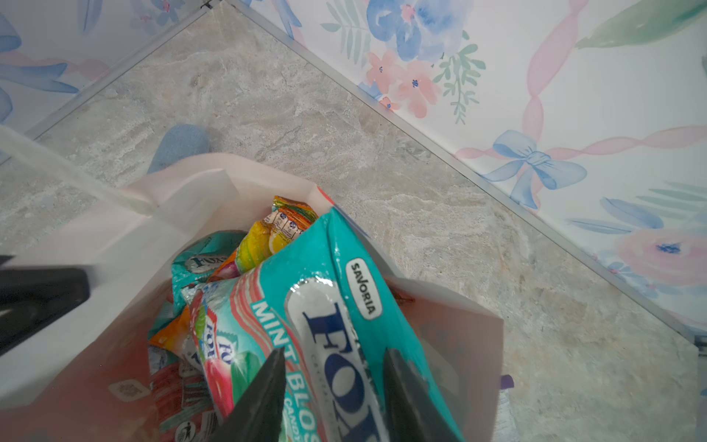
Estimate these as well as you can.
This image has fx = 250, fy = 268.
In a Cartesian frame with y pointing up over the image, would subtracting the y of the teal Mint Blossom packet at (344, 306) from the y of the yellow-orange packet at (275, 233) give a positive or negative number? Positive
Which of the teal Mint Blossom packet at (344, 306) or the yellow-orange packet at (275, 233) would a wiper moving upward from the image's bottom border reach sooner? The teal Mint Blossom packet
